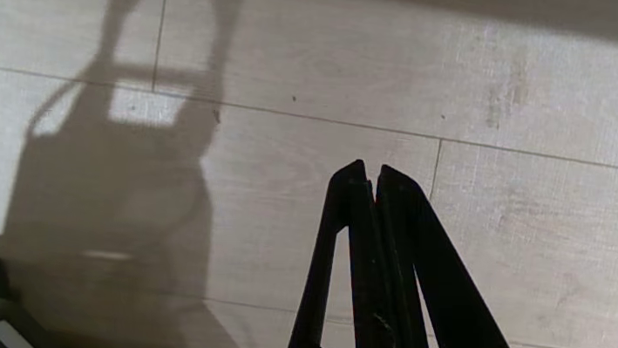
What's the z-distance of the surface at [195, 187] from the camera (mm)?
=> 565
how far is the surface at [586, 214] from the surface at [115, 294] in real life
I need it in mm.
=> 488
Give the 3D distance separating the surface at [426, 112] and the surface at [156, 283]. I need it in mm.
=> 322
At what distance from the camera does the surface at [315, 14] appear (mm)?
=> 553
Taking 700 mm as the threshold, is the surface at [156, 283] beyond it from the camera? Answer yes or no.
=> no
What is the depth value of the surface at [586, 214] (mm)?
=> 565
How much distance separates the camera from the surface at [135, 121] (mm)?
=> 561
depth from camera for the surface at [115, 294]
I need it in mm.
=> 571
